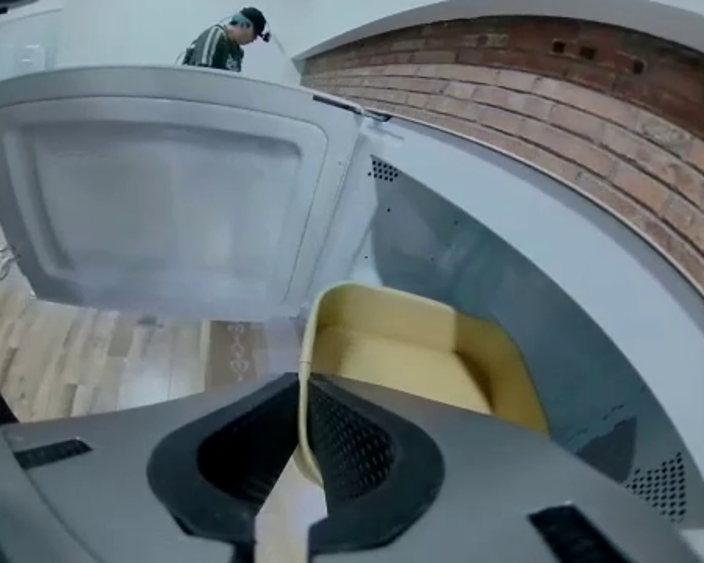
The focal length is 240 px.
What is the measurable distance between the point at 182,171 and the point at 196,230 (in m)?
0.053

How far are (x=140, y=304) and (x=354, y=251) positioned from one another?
0.241 metres

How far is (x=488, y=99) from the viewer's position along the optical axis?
1.669 feet

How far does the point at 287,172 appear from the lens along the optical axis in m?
0.166

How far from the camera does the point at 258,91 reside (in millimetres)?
117

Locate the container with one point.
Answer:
(426,354)

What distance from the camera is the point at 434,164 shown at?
0.411 ft

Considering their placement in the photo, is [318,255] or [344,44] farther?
[344,44]

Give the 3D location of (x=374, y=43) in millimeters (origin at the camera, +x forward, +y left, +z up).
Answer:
(864, -167, 1190)

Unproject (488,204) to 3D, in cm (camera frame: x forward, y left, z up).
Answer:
(10.2, -6.5, 3.4)

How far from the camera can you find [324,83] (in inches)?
53.74

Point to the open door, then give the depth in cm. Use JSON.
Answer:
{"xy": [176, 199], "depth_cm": 14.5}

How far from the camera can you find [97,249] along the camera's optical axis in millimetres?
140

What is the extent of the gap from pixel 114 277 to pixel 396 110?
1.043 m

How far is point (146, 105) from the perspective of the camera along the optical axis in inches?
3.62

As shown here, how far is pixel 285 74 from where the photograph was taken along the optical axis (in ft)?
5.718

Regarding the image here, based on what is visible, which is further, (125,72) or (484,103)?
(484,103)

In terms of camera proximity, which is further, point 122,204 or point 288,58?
point 288,58

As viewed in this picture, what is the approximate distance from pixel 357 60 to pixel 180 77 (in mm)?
1443
